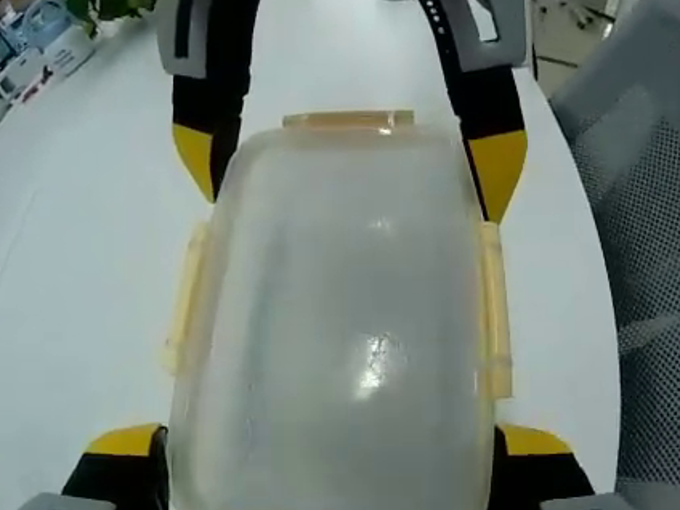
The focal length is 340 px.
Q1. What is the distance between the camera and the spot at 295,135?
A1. 169 millimeters

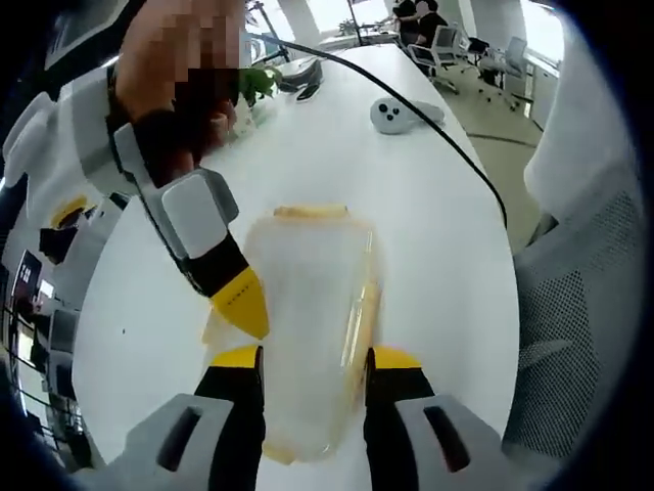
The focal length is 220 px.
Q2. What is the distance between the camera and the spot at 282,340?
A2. 201 millimeters

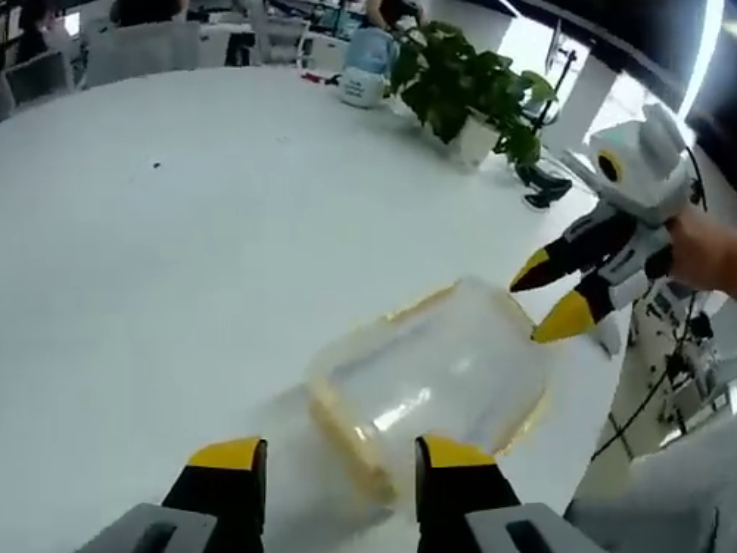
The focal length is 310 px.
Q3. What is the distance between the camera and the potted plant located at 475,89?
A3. 492 millimeters

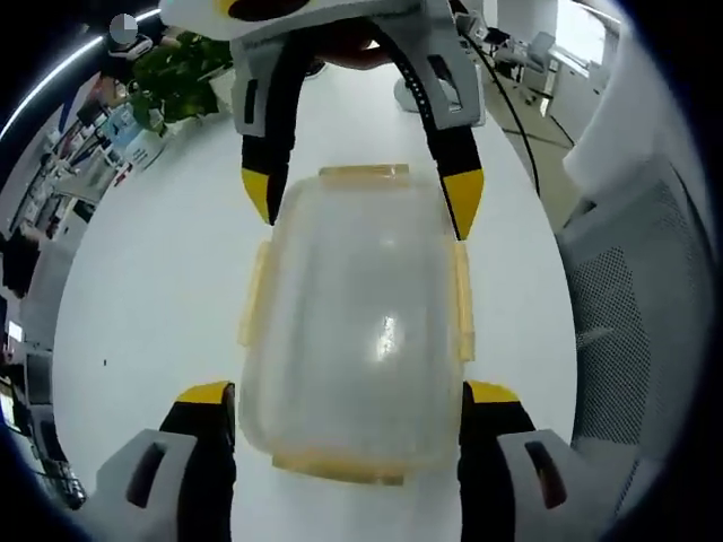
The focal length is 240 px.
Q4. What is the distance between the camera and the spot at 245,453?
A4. 143 millimeters

